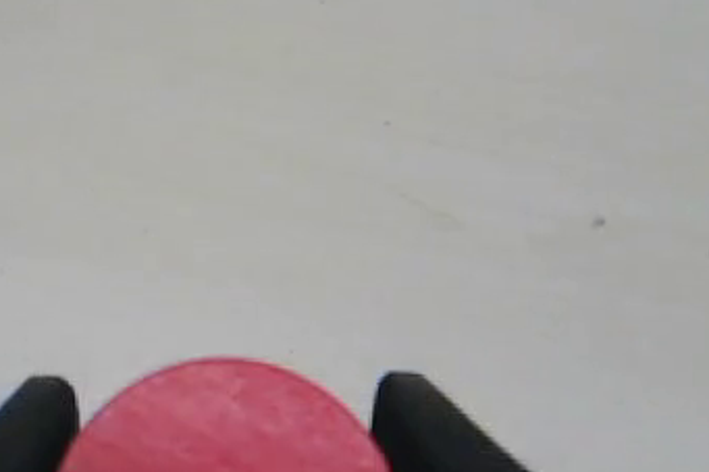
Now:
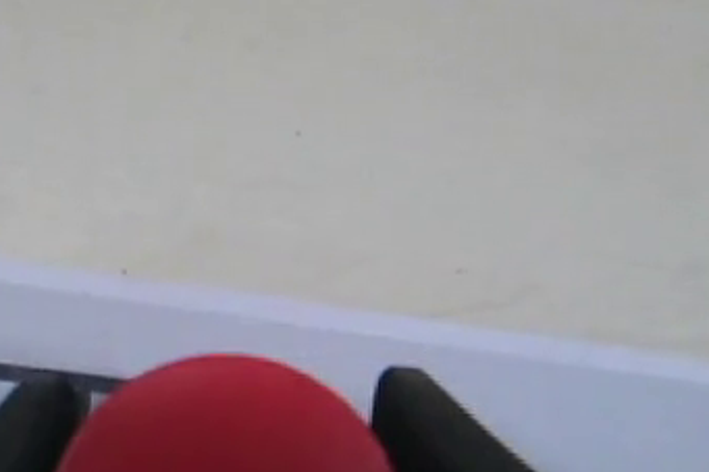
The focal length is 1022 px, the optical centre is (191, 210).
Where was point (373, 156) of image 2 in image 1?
hidden
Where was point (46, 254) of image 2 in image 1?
hidden
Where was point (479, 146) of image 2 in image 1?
hidden
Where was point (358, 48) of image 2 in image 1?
[328, 335]
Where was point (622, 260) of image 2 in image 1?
out of view
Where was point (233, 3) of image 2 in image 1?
[247, 301]
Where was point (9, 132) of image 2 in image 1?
[98, 383]
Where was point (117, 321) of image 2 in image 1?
out of view
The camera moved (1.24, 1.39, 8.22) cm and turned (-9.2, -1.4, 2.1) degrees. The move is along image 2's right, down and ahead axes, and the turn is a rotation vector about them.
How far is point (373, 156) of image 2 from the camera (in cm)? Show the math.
Match in image 1: hidden, so can't triangulate
Depth by eye: about 15.0 cm
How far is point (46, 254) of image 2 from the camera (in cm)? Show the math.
Match in image 1: hidden, so can't triangulate
Depth by eye: about 14.6 cm
